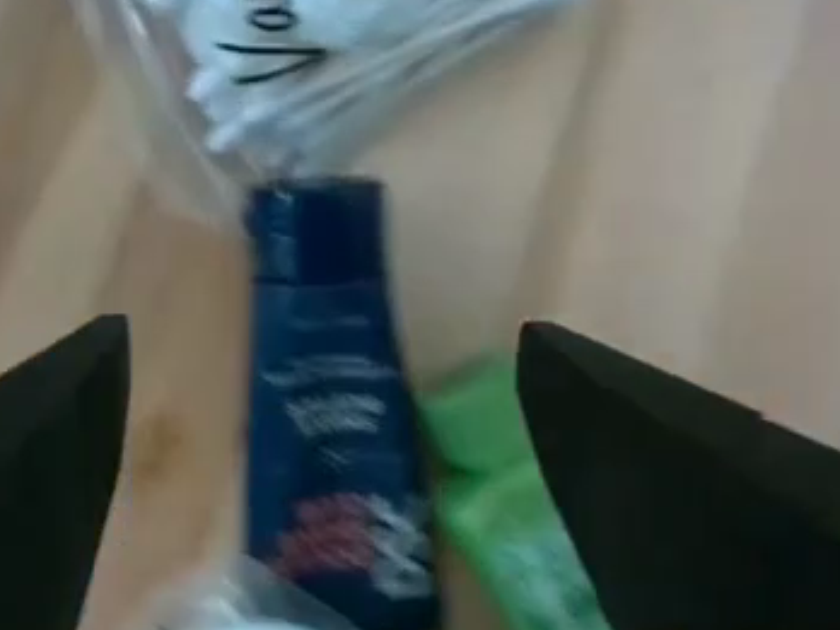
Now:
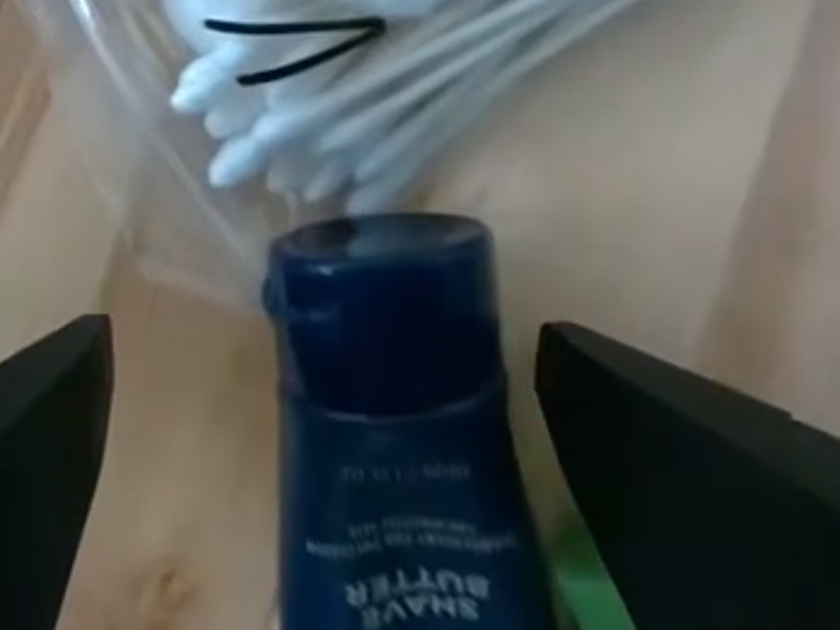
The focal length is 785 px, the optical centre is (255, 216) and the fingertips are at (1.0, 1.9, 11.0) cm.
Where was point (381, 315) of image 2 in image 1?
[321, 223]
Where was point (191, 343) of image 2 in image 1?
[187, 255]
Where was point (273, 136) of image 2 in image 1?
[253, 118]
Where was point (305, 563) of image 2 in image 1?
[262, 389]
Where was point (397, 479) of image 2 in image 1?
[323, 326]
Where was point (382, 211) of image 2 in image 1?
[316, 175]
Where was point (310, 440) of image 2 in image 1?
[267, 304]
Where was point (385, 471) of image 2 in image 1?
[316, 321]
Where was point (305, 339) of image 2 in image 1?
[272, 236]
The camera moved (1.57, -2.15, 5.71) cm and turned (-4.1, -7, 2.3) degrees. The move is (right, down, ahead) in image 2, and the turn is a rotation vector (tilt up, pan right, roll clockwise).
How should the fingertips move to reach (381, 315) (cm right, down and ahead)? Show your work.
In image 1: (321, 223)
Lens distortion: small
With the camera's turn undone = (321, 223) rotated by (4.1, 7, -2.3) degrees = (418, 162)
Shift in y = 162 - 315 = -153 px
Pixels from centre = 162 - 216 = -54 px
Depth = (focal length * move down - pixels from centre * move ahead) / shift = (785 * (-2.15) - (-54) * 5.71) / (-153) = (-1687.75 - (-308.34)) / (-153) = -1379.41 / (-153) = 9.0 cm
Right of the camera = (x - centre x) * depth / focal length = (381 - 255) * 9.0 / 785 = 1.4 cm
Down from the camera = (y - centre y) * depth / focal length = (315 - 216) * 9.0 / 785 = 1.1 cm
From the fingertips = (right, down, depth) - fingertips = (1.4, 1.1, 9.0) - (1.0, 1.9, 11.0) = (0.4, -0.8, -2.0) cm
Between the fingers? maybe
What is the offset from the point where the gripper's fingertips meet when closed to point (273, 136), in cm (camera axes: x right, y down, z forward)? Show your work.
In image 1: (253, 118)
Lens distortion: small
With the camera's turn undone = (253, 118) rotated by (4.1, 7, -2.3) degrees = (345, 58)
Shift in y = 58 - 136 = -78 px
Pixels from centre = 58 - 216 = -158 px
Depth = (focal length * move down - pixels from centre * move ahead) / shift = (785 * (-2.15) - (-158) * 5.71) / (-78) = (-1687.75 - (-902.18)) / (-78) = -785.57 / (-78) = 10.1 cm
Right of the camera = (x - centre x) * depth / focal length = (273 - 255) * 10.1 / 785 = 0.2 cm
Down from the camera = (y - centre y) * depth / focal length = (136 - 216) * 10.1 / 785 = -1.0 cm
From the fingertips = (right, down, depth) - fingertips = (0.2, -1.0, 10.1) - (1.0, 1.9, 11.0) = (-0.8, -2.9, -0.9) cm
Between the fingers? no
